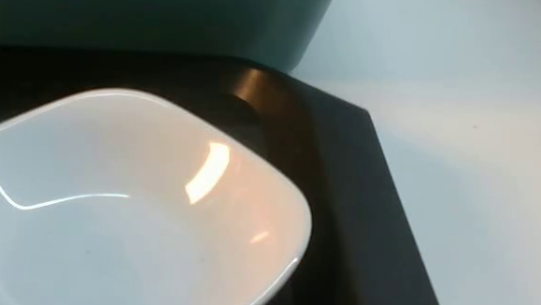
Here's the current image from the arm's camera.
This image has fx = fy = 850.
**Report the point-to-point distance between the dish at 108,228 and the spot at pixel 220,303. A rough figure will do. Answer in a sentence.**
I'd say 6 cm.

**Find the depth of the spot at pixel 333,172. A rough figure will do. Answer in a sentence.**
It's about 32 cm away.

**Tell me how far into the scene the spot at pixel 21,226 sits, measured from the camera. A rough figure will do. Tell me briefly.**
Somewhere near 31 cm.

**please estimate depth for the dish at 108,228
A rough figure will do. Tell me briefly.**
31 cm or so.

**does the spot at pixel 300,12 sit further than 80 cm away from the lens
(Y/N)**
N

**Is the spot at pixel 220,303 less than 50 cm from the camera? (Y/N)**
Y

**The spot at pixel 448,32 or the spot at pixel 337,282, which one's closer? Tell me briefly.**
the spot at pixel 337,282

